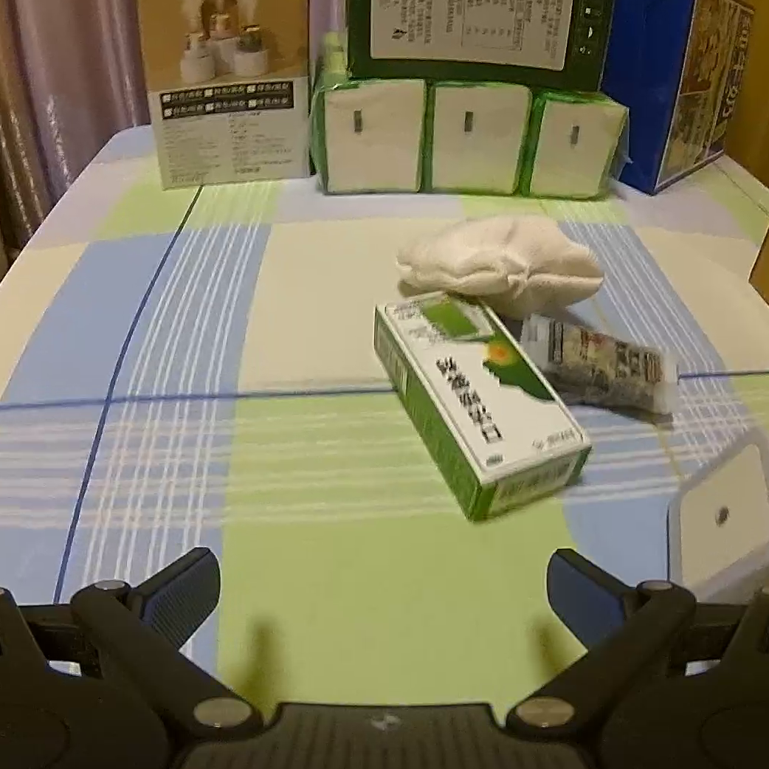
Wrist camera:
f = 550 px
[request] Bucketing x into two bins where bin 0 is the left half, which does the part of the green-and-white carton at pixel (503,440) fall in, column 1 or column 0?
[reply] column 1
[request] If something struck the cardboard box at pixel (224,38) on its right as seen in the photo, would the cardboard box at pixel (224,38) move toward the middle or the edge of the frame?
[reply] the edge
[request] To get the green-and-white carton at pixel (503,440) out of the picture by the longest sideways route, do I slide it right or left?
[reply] left
